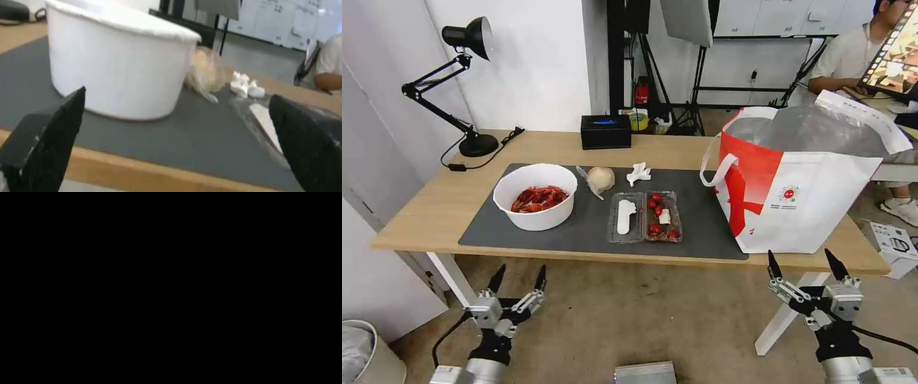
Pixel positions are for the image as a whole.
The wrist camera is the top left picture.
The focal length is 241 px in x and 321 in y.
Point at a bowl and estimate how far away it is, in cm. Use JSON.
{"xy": [119, 63], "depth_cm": 26.6}
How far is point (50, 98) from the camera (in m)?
0.295
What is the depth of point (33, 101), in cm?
27.8
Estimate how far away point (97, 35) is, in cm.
25.5
